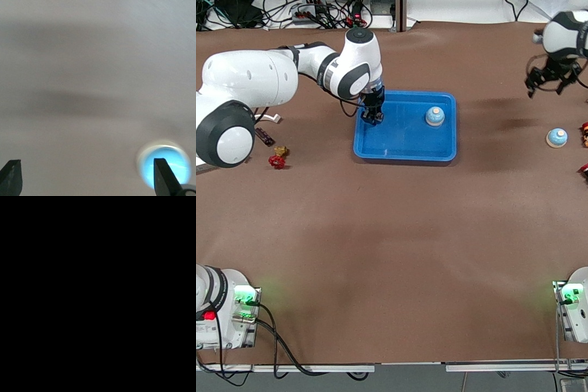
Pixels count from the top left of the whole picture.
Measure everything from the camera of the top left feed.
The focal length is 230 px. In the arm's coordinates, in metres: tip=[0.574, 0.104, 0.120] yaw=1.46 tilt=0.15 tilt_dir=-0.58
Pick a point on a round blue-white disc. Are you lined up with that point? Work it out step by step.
Round blue-white disc: pixel (179, 164)
Going straight down, the gripper lands at: (99, 103)
Offset right in the image ≈ 0.098 m
Offset up in the image ≈ -0.069 m
Image right, in the arm's axes = (cos(yaw), sin(yaw)) = (cos(1.46), sin(1.46)) = (0.111, 0.994)
Image up, in the arm's axes = (-sin(yaw), cos(yaw)) = (-0.994, 0.111)
Move = offset right · image right + offset up · image up = 0.098 · (0.111, 0.994) + (-0.069) · (-0.994, 0.111) = (0.079, 0.090) m
Goal = tip + move = (0.574, 0.104) + (0.079, 0.090) = (0.653, 0.194) m
Distance to move = √(0.079² + 0.090²) = 0.120 m
Lined up (within 0.02 m)? 0.120 ≥ 0.02, so no
